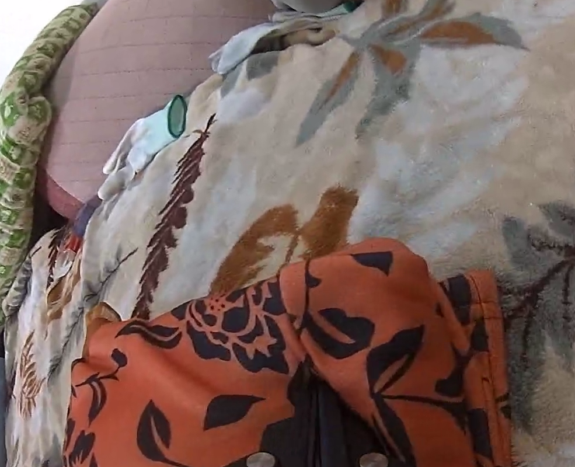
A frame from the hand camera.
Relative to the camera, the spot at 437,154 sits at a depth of 15cm.
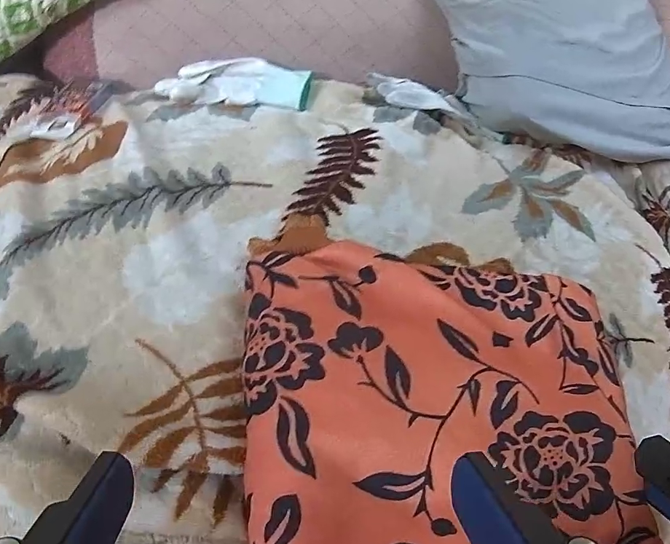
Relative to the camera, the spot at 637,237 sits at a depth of 43cm.
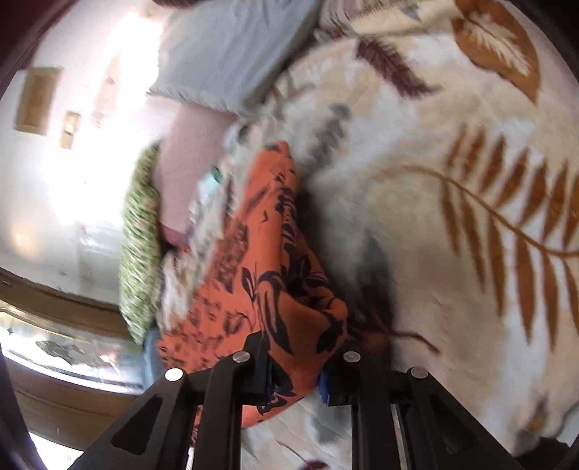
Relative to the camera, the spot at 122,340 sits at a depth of 103cm.
